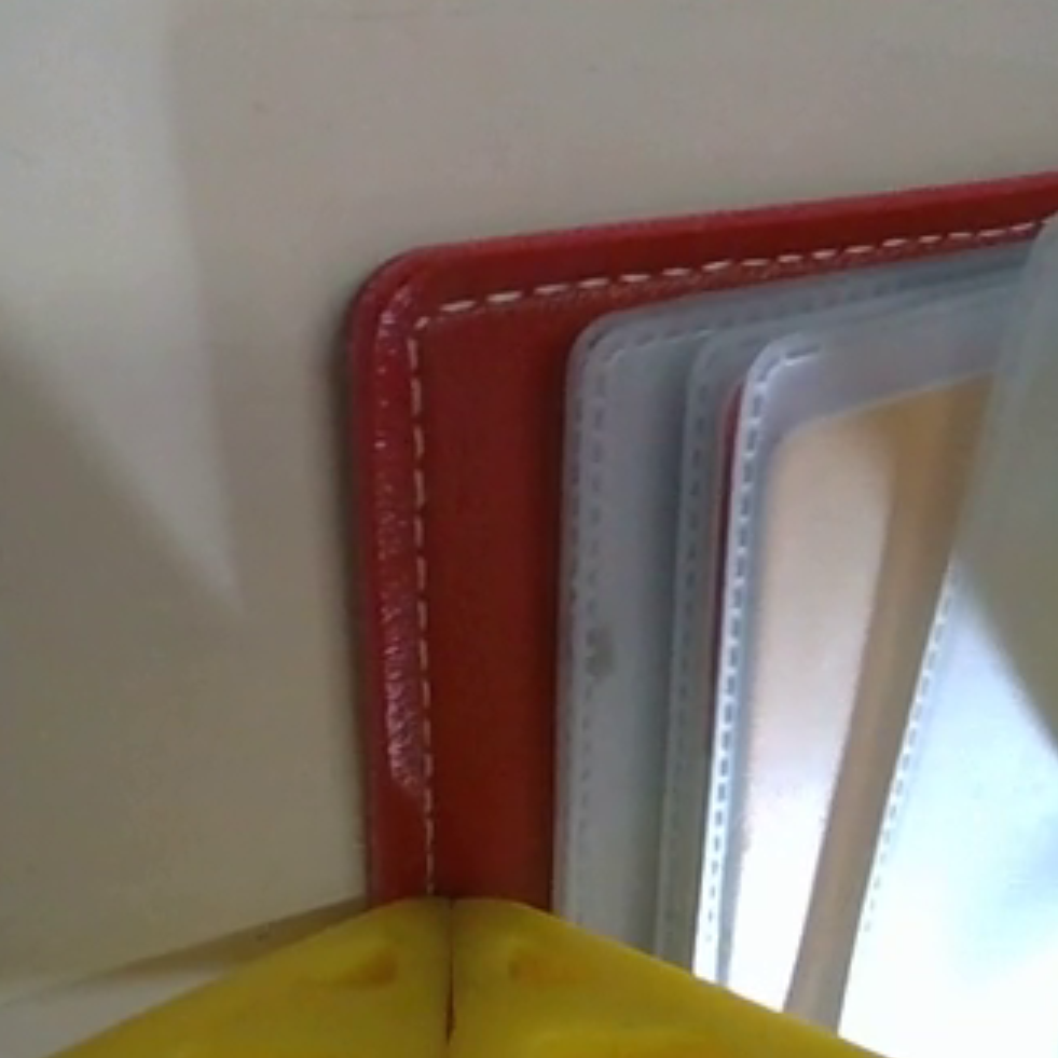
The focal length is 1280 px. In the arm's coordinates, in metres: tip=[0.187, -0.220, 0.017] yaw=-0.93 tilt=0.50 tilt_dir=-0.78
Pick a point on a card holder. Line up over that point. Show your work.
Card holder: pixel (480, 499)
Where the gripper would land: (431, 938)
Gap right in the image ≈ 0.003 m
Gap up in the image ≈ 0.037 m
Image right, in the arm's axes = (cos(yaw), sin(yaw)) = (cos(-0.93), sin(-0.93)) = (0.598, -0.802)
Image up, in the arm's axes = (-sin(yaw), cos(yaw)) = (0.802, 0.598)
Move = gap right * image right + gap up * image up = 0.003 * (0.598, -0.802) + 0.037 * (0.802, 0.598) = (0.031, 0.020) m
Target = tip + move = (0.187, -0.220) + (0.031, 0.020) = (0.218, -0.200) m
Length of the move = sqrt(0.031^2 + 0.020^2) = 0.037 m
Lined up before the move (within 0.02 m)? 0.037 >= 0.02, so no
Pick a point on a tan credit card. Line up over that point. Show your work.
Tan credit card: pixel (849, 629)
Where the gripper would land: (431, 938)
Gap right in the image ≈ 0.033 m
Gap up in the image ≈ 0.020 m
Image right, in the arm's axes = (cos(yaw), sin(yaw)) = (cos(-0.93), sin(-0.93)) = (0.598, -0.802)
Image up, in the arm's axes = (-sin(yaw), cos(yaw)) = (0.802, 0.598)
Move = gap right * image right + gap up * image up = 0.033 * (0.598, -0.802) + 0.020 * (0.802, 0.598) = (0.036, -0.015) m
Target = tip + move = (0.187, -0.220) + (0.036, -0.015) = (0.223, -0.235) m
Length of the move = sqrt(0.036^2 + (-0.015)^2) = 0.039 m
Lined up before the move (within 0.02 m)? 0.039 >= 0.02, so no
